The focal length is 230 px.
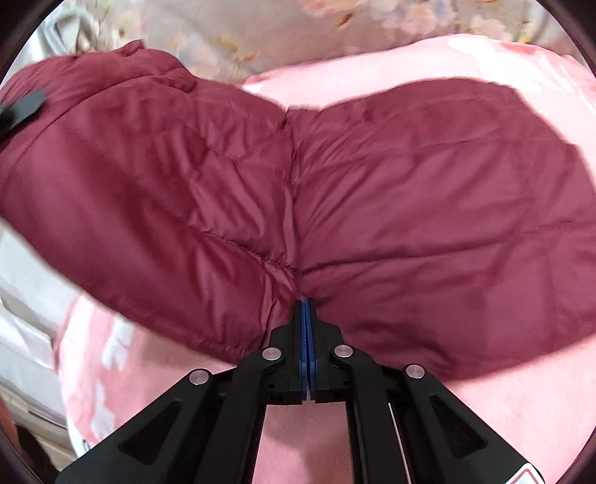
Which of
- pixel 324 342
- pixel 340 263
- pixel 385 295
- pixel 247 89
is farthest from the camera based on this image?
pixel 247 89

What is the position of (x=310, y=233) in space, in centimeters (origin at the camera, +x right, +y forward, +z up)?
(0.7, 13.8, 1.0)

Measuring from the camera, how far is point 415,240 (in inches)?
4.17

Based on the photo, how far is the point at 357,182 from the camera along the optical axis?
137 millimetres

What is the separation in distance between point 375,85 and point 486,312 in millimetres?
358

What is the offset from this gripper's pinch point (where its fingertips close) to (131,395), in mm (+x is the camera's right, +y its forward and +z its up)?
(-193, 42, -129)

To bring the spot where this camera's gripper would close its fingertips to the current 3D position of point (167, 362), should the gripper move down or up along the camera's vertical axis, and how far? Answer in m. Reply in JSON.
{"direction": "down", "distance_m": 0.072}

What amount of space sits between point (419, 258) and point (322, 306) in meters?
0.054

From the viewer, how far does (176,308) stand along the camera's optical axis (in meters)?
0.082

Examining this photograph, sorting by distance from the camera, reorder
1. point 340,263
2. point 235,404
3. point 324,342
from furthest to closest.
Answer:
point 340,263 > point 324,342 > point 235,404

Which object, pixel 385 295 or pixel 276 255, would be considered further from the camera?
pixel 276 255

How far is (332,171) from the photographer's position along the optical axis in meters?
0.154

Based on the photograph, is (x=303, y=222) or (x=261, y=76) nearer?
(x=303, y=222)

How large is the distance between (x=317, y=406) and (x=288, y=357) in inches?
2.90

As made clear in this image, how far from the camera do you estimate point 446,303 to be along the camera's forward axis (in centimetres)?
8.6

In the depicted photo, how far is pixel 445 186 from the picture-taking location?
110mm

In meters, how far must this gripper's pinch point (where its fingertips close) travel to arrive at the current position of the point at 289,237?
0.046

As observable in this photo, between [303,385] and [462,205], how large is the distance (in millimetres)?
116

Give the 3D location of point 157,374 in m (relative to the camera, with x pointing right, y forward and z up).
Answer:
(-0.143, 0.174, -0.125)

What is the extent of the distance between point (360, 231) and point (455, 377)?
0.091 metres

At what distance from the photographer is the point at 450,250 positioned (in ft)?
0.319

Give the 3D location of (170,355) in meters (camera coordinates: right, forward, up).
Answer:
(-0.125, 0.181, -0.101)

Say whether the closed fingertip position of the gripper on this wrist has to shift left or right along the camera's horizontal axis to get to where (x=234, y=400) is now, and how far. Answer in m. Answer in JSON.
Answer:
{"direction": "left", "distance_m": 0.017}

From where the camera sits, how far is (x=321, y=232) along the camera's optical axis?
0.134 metres

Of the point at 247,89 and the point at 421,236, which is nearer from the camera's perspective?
the point at 421,236

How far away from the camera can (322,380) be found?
6.1 cm

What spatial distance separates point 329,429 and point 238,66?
74.1 centimetres
